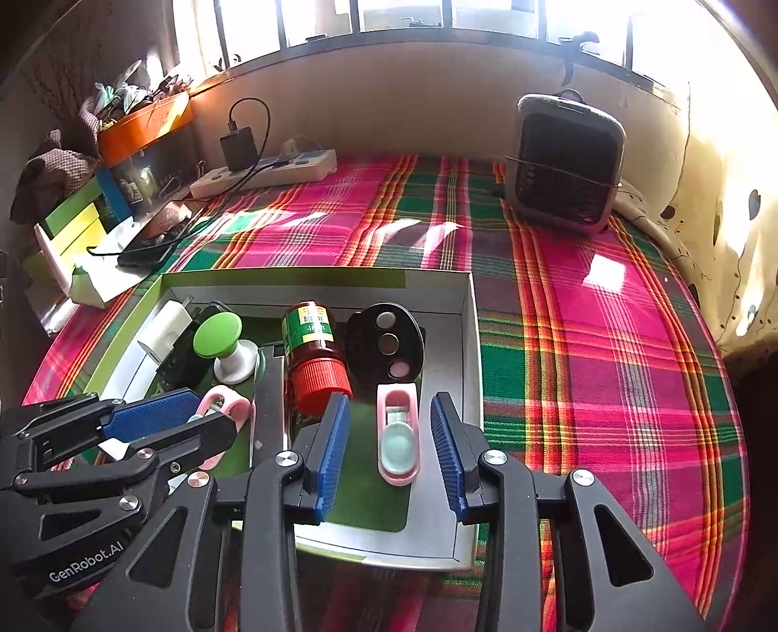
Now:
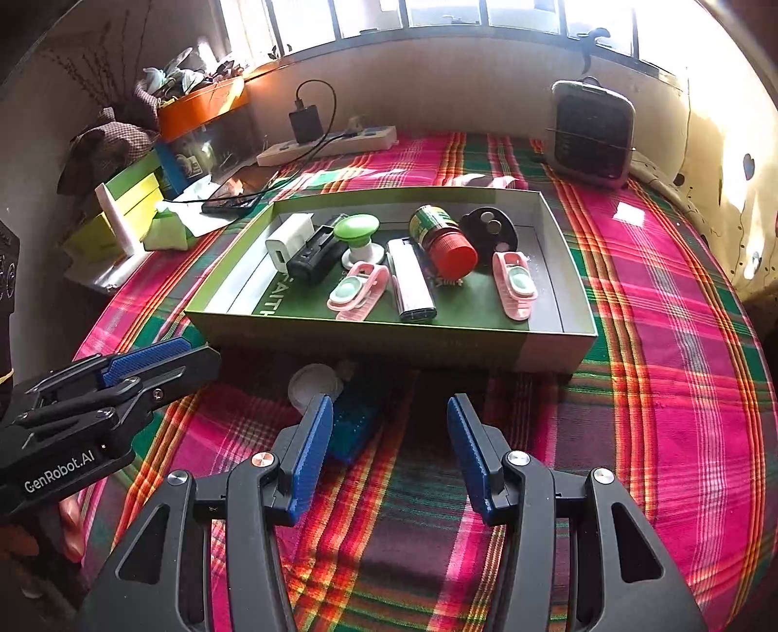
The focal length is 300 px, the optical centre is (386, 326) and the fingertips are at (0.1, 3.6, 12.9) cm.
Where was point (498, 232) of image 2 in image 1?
[393, 352]
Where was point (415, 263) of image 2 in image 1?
[281, 387]
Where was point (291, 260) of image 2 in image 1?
[160, 368]
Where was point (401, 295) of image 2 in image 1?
[254, 439]
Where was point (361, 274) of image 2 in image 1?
[213, 407]
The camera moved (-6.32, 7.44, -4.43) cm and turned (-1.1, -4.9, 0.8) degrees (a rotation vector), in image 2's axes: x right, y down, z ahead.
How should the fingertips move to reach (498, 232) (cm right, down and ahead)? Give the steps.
Match in image 1: (393, 352)
Lens distortion: small
Corrected for the turn = (393, 352) rotated by (1.1, 4.9, -0.8) degrees = (419, 346)
Shift in y = 346 - 232 = 114 px
Pixels from centre = 346 - 326 = 20 px
Depth = (focal length × move down - pixels from centre × move ahead) / shift = (300 × 7.44 - 20 × (-4.43)) / 114 = (2232 - (-88.6)) / 114 = 2320.6 / 114 = 20.4 cm
Right of the camera ≈ 8.3 cm
Down from the camera ≈ -6.9 cm
Offset = (right, down, depth) - fingertips = (8.3, -6.9, 20.4) - (0.1, 3.6, 12.9) = (8.2, -10.5, 7.5) cm
Between the fingers? no
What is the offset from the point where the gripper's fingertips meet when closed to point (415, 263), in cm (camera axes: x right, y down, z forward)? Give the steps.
Match in image 1: (281, 387)
Lens distortion: small
Corrected for the turn = (281, 387) rotated by (1.1, 4.9, -0.8) degrees = (310, 381)
Shift in y = 381 - 263 = 118 px
Pixels from centre = 381 - 326 = 55 px
Depth = (focal length × move down - pixels from centre × move ahead) / shift = (300 × 7.44 - 55 × (-4.43)) / 118 = (2232 - (-243.65)) / 118 = 2475.65 / 118 = 21.0 cm
Right of the camera = (x - centre x) × depth / focal length = (415 - 386) × 21.0 / 300 = 2.0 cm
Down from the camera = (y - centre y) × depth / focal length = (263 - 326) × 21.0 / 300 = -4.4 cm
Offset = (right, down, depth) - fingertips = (2.0, -4.4, 21.0) - (0.1, 3.6, 12.9) = (1.9, -8.0, 8.1) cm
Between the fingers? no
